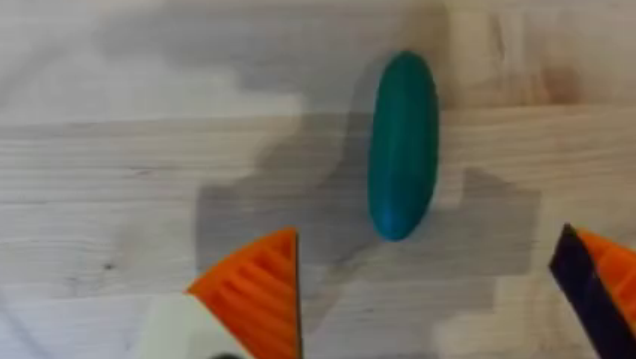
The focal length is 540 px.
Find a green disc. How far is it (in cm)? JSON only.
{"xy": [402, 159], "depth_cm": 21.6}
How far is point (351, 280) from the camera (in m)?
0.269
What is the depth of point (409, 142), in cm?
21.5
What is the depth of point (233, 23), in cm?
23.6
